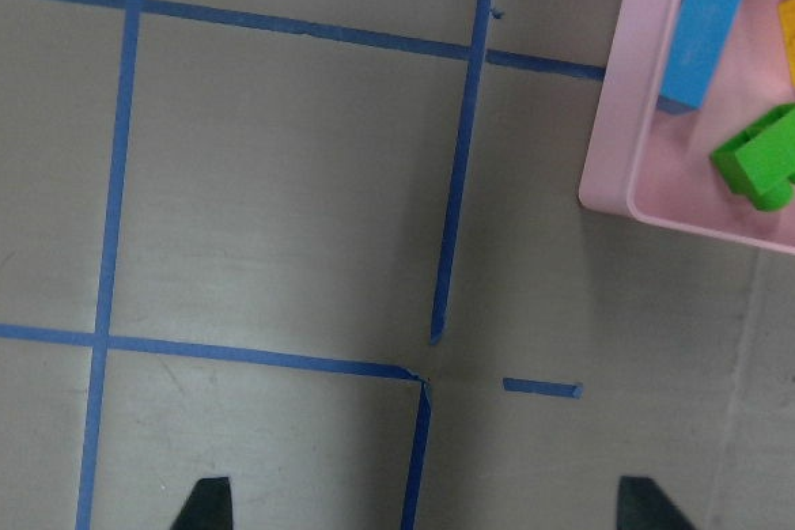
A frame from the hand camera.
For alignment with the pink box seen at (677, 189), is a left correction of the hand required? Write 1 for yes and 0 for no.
0
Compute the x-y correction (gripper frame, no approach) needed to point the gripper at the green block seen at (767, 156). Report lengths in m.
In the tool frame, pointing the fingers straight at the green block seen at (767, 156) calls for a shift of 0.256m to the right and 0.100m up.
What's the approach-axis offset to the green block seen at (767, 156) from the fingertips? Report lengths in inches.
Approximately 11.2in.
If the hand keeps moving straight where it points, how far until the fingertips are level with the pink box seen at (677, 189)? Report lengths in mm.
Close to 315mm.
